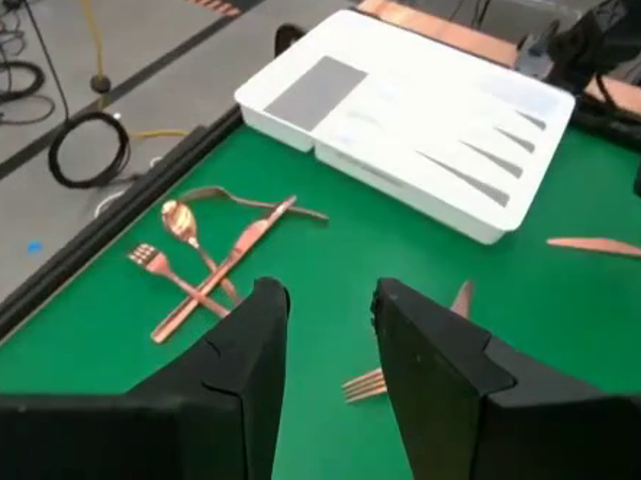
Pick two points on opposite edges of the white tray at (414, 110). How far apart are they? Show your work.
Real size: about 39.1 cm
Edges: (287, 49), (543, 177)
Size in the image = sqrt((543 - 287)^2 + (177 - 49)^2) = 286 px
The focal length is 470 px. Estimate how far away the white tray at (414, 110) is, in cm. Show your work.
Depth = focal length * real size / size in the image = 470 * 39.1 / 286 = 64.3 cm
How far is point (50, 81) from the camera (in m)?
2.058
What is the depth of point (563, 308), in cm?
50.4
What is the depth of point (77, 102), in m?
1.990
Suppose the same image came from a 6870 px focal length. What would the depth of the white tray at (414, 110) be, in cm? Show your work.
Depth = focal length * real size / size in the image = 6870 * 39.1 / 286 = 939.2 cm
